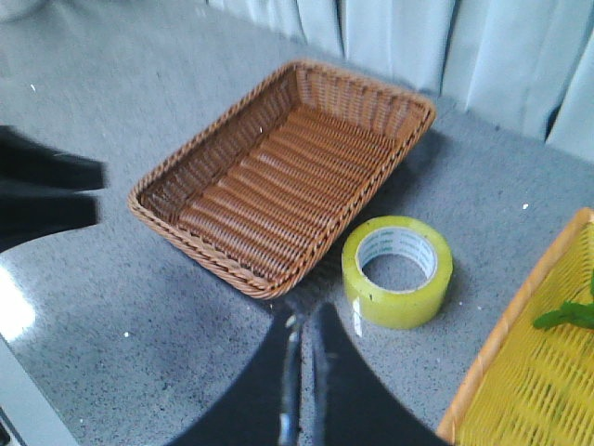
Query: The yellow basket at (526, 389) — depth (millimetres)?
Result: 402 mm
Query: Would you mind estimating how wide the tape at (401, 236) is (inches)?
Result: 4.2 in
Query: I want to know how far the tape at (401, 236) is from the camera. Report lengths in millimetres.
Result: 502 mm
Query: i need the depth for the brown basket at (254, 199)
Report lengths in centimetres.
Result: 58.6 cm
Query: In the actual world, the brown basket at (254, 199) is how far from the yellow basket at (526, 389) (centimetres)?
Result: 36.1 cm
